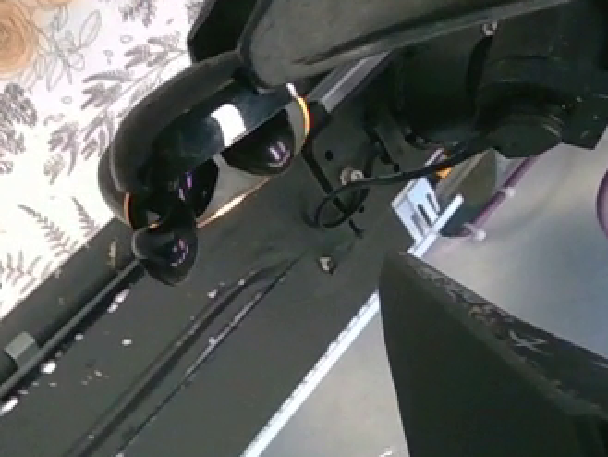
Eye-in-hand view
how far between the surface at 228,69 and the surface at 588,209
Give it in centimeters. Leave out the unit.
55.3
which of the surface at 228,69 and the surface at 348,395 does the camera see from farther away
surface at 348,395
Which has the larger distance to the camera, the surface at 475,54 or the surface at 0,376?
surface at 475,54
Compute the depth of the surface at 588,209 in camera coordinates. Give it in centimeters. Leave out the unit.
66.7
